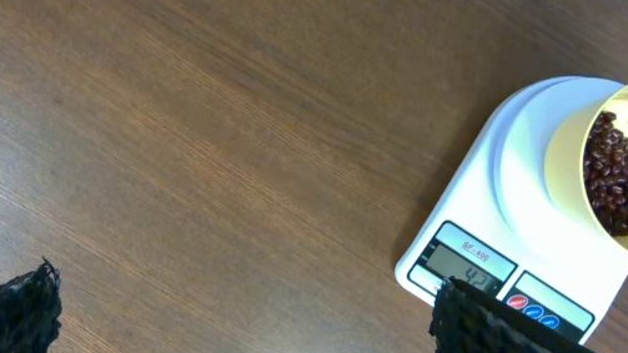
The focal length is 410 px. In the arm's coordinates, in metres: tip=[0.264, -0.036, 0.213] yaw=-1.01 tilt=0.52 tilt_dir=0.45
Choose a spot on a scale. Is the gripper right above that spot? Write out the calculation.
Scale: at (498, 241)
Going straight down, the gripper lands at: (234, 215)
Gap right in the image ≈ 0.202 m
Gap up in the image ≈ -0.017 m
Image right, in the arm's axes = (cos(yaw), sin(yaw)) = (cos(-1.01), sin(-1.01)) = (0.532, -0.847)
Image up, in the arm's axes = (-sin(yaw), cos(yaw)) = (0.847, 0.532)
Move = gap right × image right + gap up × image up = 0.202 × (0.532, -0.847) + (-0.017) × (0.847, 0.532) = (0.093, -0.180) m
Goal = tip + move = (0.264, -0.036) + (0.093, -0.180) = (0.357, -0.216) m
Distance to move = √(0.093² + (-0.180)²) = 0.203 m
Lined up (within 0.02 m)? 0.203 ≥ 0.02, so no
